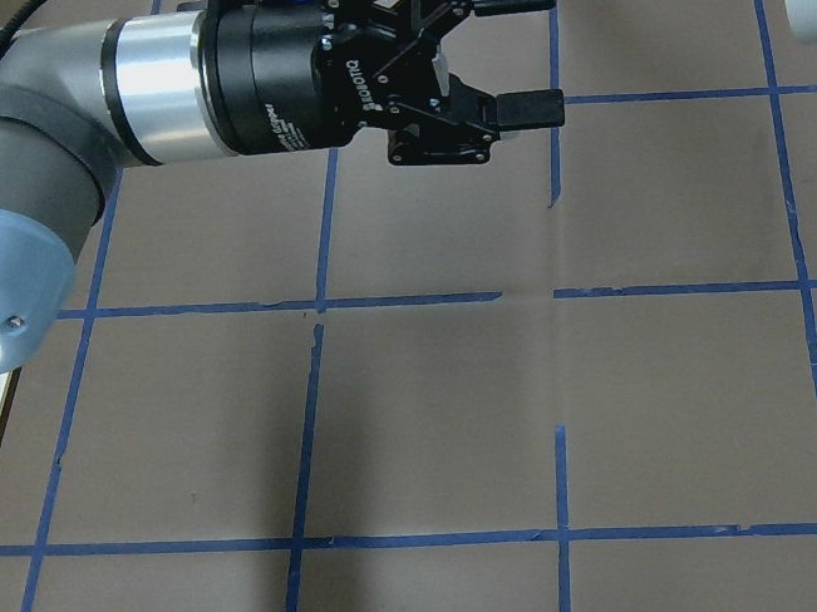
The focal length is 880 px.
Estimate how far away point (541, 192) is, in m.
0.937
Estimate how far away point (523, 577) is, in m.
0.773
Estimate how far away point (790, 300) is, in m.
0.867
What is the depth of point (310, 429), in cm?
83.9
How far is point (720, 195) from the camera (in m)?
0.920
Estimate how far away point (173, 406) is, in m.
0.860
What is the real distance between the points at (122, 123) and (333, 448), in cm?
45.7
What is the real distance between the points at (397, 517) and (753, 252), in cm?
43.7
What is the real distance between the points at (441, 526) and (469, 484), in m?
0.045
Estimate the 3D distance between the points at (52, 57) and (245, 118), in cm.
9.7
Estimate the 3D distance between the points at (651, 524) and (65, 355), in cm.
60.7
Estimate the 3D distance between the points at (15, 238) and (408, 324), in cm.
51.6
